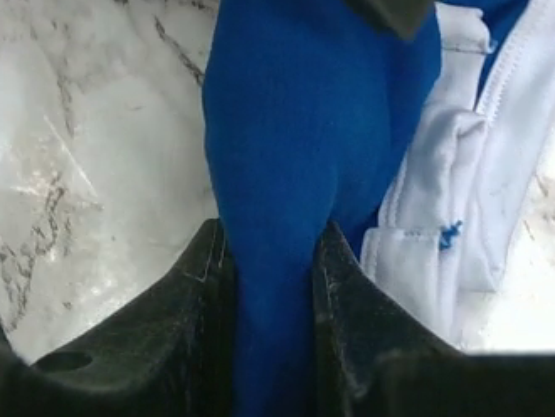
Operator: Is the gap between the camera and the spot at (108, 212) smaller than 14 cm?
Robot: Nope.
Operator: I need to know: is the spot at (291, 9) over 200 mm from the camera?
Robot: Nope.
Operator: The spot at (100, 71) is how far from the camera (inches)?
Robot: 7.3 in.
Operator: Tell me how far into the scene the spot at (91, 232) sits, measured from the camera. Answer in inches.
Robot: 7.0 in.
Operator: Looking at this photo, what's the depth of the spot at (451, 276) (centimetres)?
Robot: 14.7 cm.
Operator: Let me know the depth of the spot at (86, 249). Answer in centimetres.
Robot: 17.7 cm.
